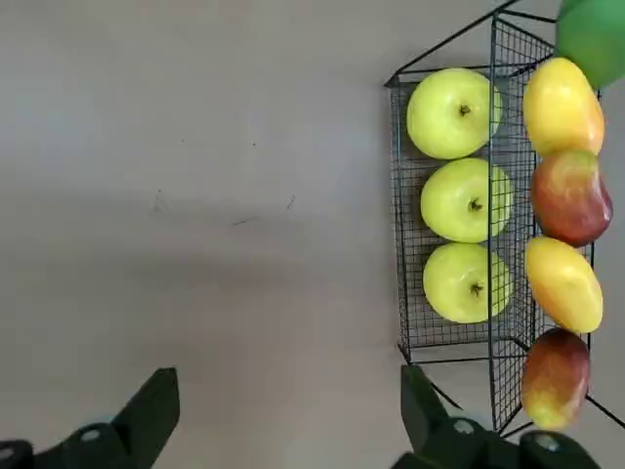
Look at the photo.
Is the green apple near x=447, y=119 on the left or right of the gripper as seen in the photo?
Answer: right
For the green apple near x=447, y=119, give the up-or-down offset from the gripper's boresight in the wrist image. Answer in metres. Count down as positive.
Answer: -0.157
Report the distance the green apple near x=447, y=119 lies ahead of the fingertips along the gripper's heading. Answer in metres.
Answer: 0.308
